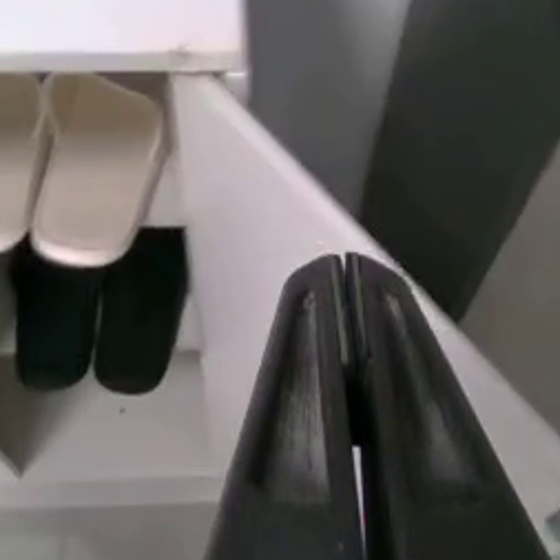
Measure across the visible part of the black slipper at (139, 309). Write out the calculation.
Physical size ≈ 8.3 cm
Endpoints: (103, 305), (180, 314)
Size in pixels = √((180 - 103)² + (314 - 305)²) = 78 px
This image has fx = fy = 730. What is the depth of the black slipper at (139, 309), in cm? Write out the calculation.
Distance from the camera = focal length × physical size / size in pixels = 730 × 8.3 / 78 = 77.7 cm
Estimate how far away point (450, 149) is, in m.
0.586
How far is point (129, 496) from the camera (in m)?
1.084
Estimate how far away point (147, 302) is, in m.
0.784
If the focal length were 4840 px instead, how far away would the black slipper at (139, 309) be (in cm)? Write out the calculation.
Distance from the camera = focal length × physical size / size in pixels = 4840 × 8.3 / 78 = 515.0 cm
